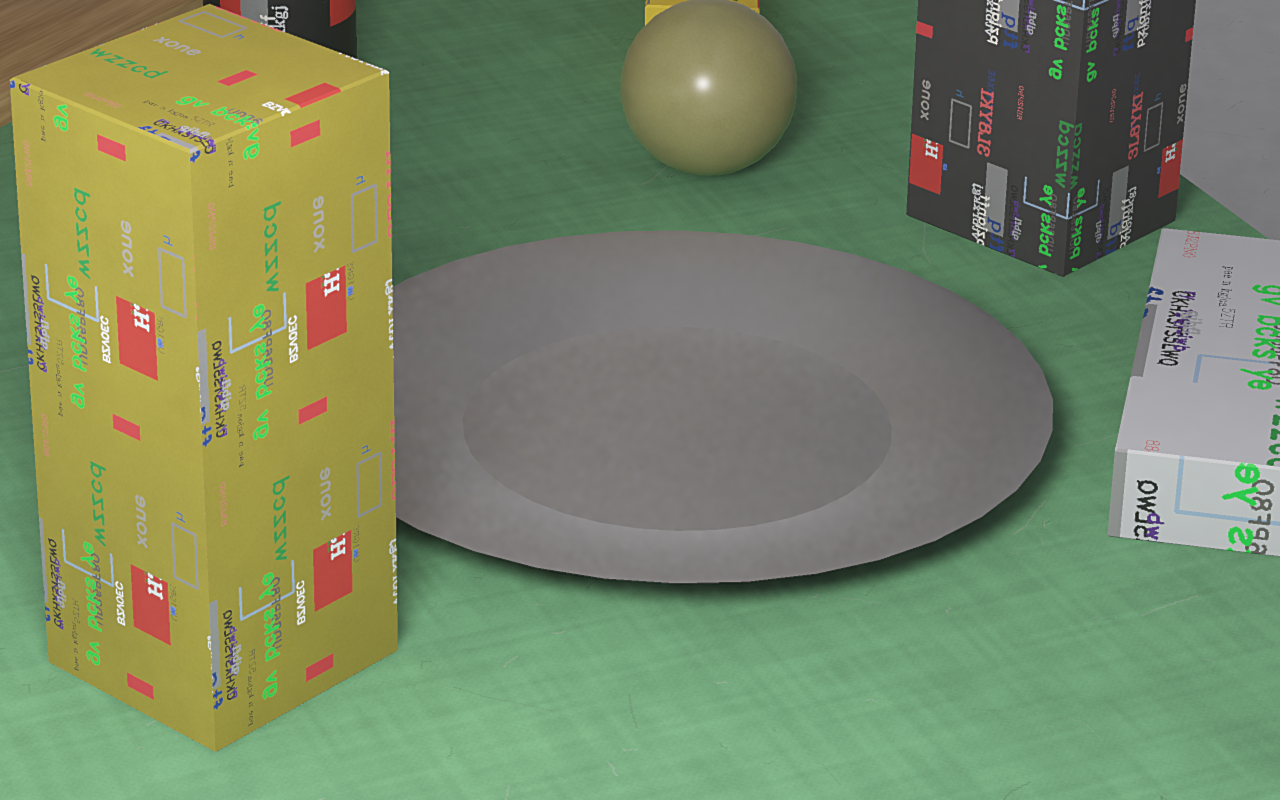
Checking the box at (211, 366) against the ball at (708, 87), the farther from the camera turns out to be the ball.
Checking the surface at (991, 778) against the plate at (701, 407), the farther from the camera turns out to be the plate at (701, 407).
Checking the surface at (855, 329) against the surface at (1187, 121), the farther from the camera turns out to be the surface at (1187, 121).
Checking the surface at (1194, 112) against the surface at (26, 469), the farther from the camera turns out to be the surface at (1194, 112).
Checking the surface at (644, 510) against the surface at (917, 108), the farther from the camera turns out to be the surface at (917, 108).
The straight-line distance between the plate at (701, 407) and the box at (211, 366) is 0.9 feet.
